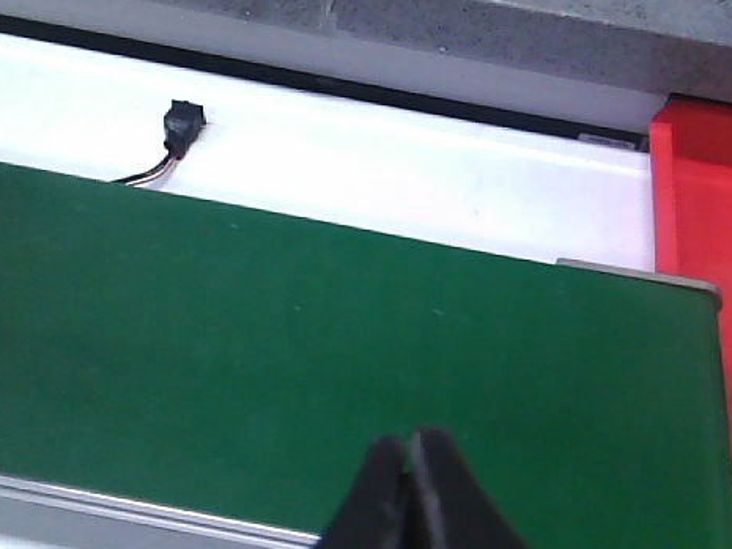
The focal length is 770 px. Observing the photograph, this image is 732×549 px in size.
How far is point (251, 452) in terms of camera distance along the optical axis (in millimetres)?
300

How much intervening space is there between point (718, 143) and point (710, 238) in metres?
0.069

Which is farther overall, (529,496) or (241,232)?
(241,232)

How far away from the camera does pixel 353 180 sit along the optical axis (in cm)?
49.0

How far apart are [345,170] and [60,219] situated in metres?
0.187

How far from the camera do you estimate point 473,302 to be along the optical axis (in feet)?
1.139

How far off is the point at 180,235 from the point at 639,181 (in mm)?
302

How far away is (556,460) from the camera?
0.303 metres

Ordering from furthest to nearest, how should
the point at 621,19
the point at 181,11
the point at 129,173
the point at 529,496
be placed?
1. the point at 181,11
2. the point at 129,173
3. the point at 621,19
4. the point at 529,496

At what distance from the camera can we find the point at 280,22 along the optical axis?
49.5cm

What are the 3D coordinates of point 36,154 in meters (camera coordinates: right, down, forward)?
(-0.202, -0.073, 0.491)

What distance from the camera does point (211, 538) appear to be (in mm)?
292

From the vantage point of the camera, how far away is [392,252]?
0.362 metres

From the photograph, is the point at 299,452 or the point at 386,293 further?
the point at 386,293

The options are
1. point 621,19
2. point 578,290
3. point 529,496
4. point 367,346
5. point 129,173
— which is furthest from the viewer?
point 129,173

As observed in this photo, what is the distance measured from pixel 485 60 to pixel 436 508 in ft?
1.407

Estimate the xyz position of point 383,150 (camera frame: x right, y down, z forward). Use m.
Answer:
(0.011, -0.082, 0.509)

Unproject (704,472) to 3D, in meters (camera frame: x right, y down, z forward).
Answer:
(0.134, 0.079, 0.302)

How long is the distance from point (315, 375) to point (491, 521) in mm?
240

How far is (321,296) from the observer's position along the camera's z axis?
0.346 meters

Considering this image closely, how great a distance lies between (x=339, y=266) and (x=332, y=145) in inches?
6.86

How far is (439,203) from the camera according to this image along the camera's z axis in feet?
1.578

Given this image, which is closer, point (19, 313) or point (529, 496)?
point (529, 496)
